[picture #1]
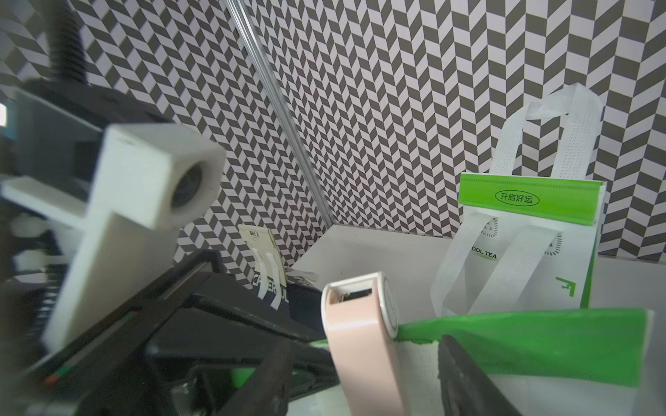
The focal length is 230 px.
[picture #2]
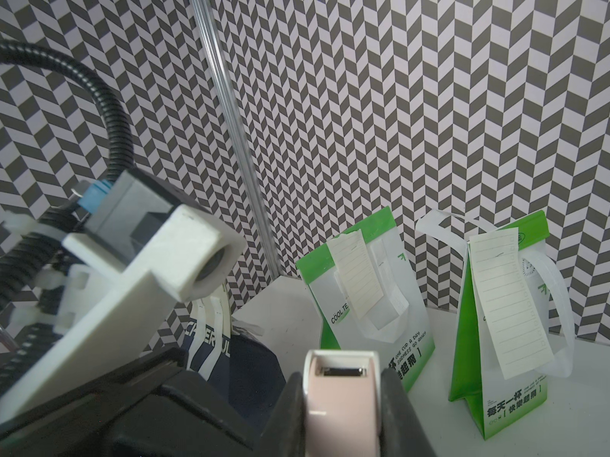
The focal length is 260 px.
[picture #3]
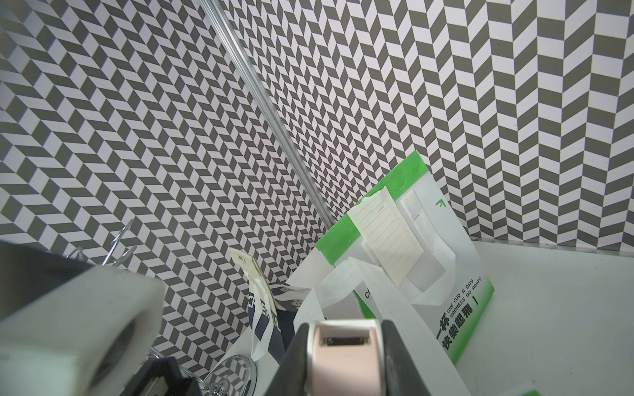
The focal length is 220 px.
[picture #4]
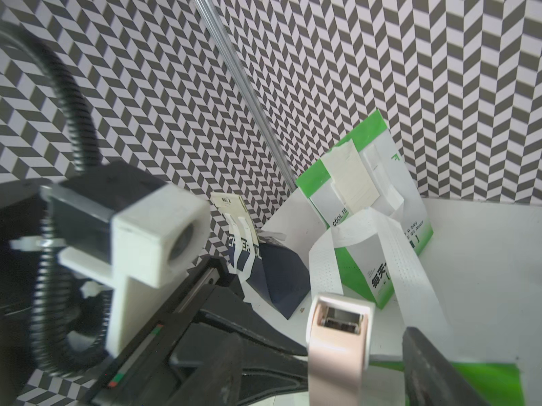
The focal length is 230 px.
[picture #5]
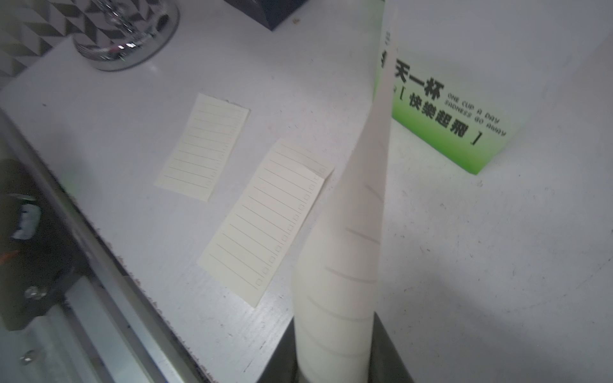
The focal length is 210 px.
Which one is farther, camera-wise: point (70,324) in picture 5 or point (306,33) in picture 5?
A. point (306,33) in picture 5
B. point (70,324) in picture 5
A. point (306,33) in picture 5
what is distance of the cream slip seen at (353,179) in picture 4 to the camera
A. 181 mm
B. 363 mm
B. 363 mm
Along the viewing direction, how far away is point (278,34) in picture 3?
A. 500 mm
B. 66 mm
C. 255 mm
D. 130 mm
A. 500 mm
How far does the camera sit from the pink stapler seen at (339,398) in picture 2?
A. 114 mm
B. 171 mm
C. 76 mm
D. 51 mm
C. 76 mm
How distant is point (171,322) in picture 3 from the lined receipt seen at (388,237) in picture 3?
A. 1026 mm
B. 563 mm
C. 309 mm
B. 563 mm
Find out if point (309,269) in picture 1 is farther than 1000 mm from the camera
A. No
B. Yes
A. No
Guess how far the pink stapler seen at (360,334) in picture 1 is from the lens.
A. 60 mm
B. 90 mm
B. 90 mm
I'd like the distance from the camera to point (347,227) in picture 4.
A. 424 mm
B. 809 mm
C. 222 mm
C. 222 mm
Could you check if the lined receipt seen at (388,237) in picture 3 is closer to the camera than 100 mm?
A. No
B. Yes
A. No
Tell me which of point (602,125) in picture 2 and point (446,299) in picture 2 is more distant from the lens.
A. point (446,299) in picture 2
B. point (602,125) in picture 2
A. point (446,299) in picture 2
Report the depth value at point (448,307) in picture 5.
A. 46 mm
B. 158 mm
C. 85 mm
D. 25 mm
B. 158 mm
